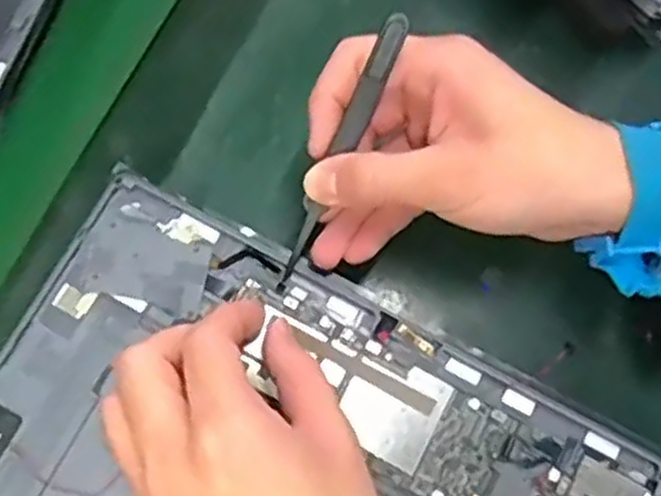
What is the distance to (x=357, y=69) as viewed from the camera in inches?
12.02

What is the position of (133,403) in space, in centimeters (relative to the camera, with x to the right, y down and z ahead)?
(-6.6, 5.2, 27.0)

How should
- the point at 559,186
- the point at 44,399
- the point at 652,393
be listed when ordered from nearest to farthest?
the point at 559,186, the point at 44,399, the point at 652,393

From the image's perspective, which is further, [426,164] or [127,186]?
[127,186]

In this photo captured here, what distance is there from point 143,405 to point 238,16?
8.13 inches

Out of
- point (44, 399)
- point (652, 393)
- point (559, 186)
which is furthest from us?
point (652, 393)

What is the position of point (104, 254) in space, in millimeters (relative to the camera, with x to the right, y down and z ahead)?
(-93, 2, 329)

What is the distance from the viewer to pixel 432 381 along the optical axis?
32.6 cm

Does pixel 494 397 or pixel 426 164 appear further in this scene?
pixel 494 397

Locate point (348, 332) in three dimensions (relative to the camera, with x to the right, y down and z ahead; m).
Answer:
(0.007, 0.035, 0.328)

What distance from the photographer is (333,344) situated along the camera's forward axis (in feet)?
1.071

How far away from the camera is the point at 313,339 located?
0.326 m

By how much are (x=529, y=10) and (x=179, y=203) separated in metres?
0.197

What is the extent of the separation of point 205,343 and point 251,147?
132 mm

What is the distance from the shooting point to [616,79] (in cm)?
38.8

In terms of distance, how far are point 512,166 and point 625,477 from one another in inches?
5.39

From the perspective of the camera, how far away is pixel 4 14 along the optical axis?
38.7cm

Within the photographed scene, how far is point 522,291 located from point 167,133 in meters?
0.180

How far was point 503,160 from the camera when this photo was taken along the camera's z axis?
280 millimetres

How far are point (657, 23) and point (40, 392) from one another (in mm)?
317

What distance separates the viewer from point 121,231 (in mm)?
331

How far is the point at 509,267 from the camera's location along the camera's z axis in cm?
36.8
